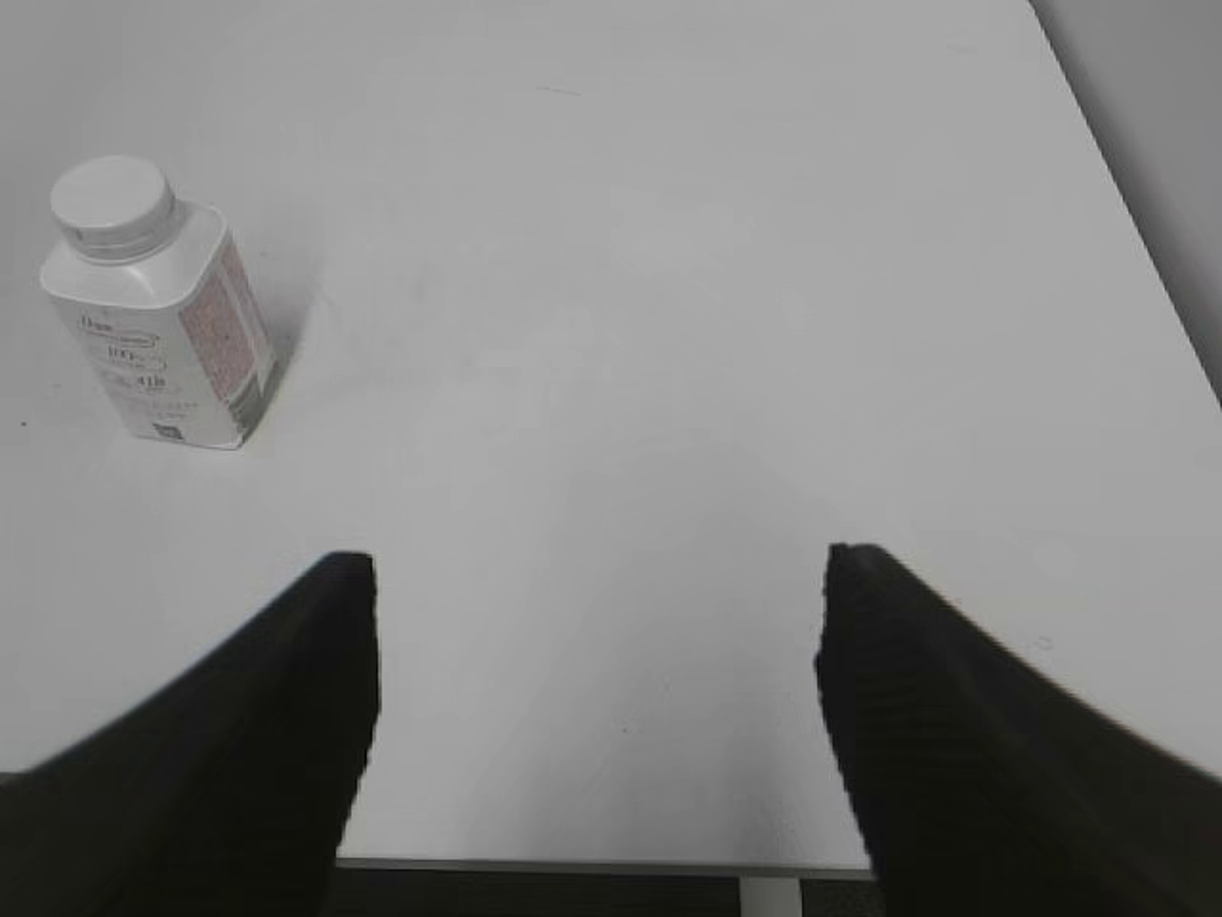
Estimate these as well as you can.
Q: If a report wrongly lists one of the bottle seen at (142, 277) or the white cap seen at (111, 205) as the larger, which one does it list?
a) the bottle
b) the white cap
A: b
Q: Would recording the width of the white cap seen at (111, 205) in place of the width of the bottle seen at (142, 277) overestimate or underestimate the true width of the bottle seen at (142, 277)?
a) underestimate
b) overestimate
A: a
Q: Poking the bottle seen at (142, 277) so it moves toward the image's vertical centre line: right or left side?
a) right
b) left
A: b
